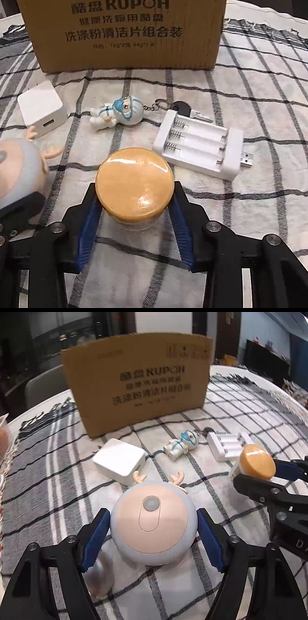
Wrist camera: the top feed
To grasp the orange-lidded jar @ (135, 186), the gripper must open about 40 mm.
